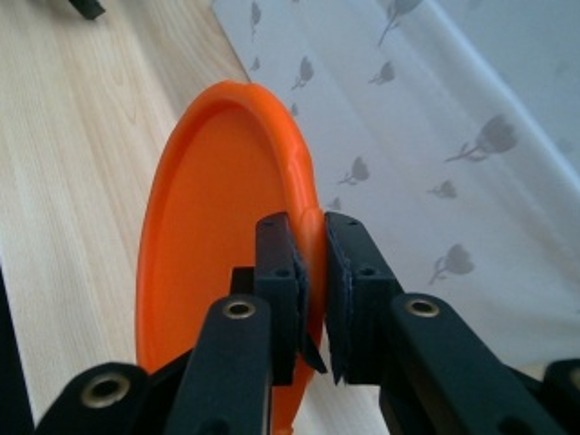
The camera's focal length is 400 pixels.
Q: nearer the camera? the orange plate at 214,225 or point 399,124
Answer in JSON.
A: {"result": "orange plate at 214,225"}
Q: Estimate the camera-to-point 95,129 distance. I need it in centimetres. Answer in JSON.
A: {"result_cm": 34.0}
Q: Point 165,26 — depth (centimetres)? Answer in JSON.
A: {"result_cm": 42.4}
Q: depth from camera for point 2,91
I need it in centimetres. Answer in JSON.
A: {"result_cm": 33.2}
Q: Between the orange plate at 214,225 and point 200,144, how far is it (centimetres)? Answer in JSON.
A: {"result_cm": 4.4}
